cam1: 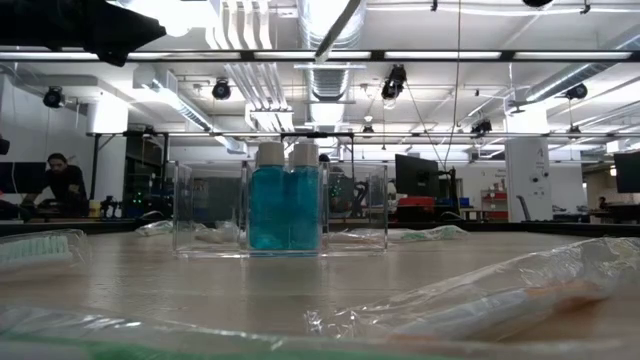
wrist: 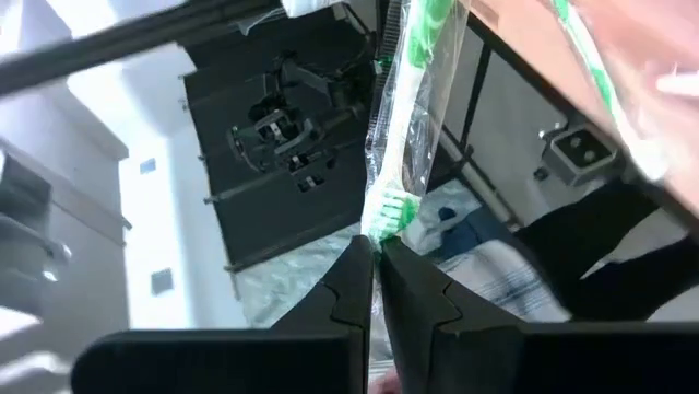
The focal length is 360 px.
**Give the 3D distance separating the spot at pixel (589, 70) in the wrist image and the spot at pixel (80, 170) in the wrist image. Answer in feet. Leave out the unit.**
12.8

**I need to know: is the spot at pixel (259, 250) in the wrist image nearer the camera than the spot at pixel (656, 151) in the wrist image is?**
No.

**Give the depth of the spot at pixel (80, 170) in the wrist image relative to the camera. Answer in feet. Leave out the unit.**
10.5

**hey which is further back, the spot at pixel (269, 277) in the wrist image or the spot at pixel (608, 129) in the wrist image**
spot at pixel (269, 277) in the wrist image

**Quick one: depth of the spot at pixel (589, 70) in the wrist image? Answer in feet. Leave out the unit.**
1.0

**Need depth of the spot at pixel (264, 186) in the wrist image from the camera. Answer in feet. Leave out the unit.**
8.5

